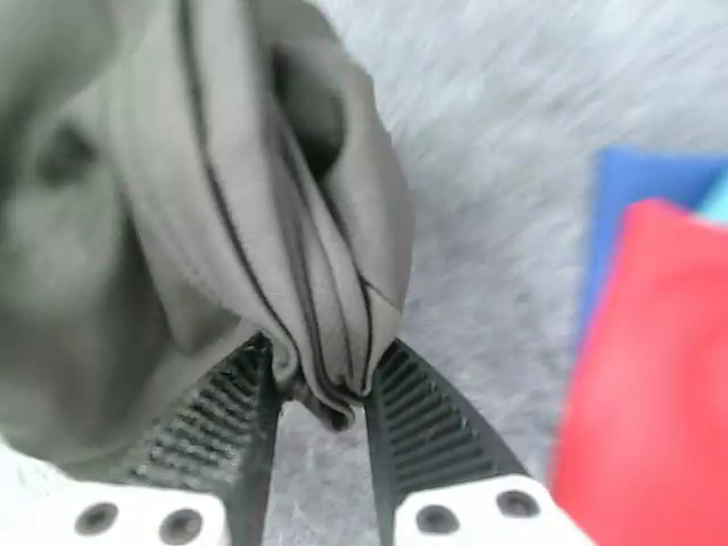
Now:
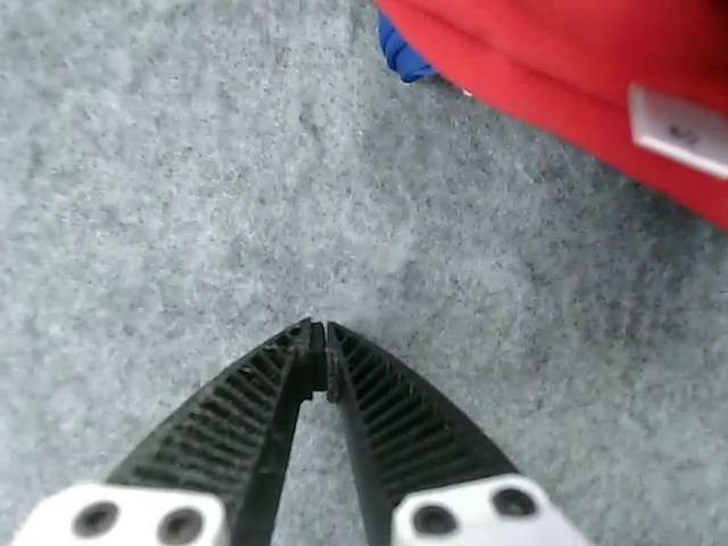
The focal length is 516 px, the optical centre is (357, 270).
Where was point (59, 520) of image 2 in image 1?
on the gripper
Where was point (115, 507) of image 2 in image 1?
on the gripper
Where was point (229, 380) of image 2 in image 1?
on the gripper
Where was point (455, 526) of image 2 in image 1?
on the gripper
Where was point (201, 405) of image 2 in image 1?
on the gripper
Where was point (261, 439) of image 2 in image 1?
on the gripper
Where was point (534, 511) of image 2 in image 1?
on the gripper
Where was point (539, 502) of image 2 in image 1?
on the gripper
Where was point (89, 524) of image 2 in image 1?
on the gripper
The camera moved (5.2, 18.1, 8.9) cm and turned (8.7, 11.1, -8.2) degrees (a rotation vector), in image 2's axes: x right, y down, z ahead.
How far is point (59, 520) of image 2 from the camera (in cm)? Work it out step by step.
Match in image 1: it moves with the camera, so can't triangulate
Depth ~ 7.2 cm
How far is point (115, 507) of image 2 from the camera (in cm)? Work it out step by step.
Match in image 1: it moves with the camera, so can't triangulate
Depth ~ 7.6 cm
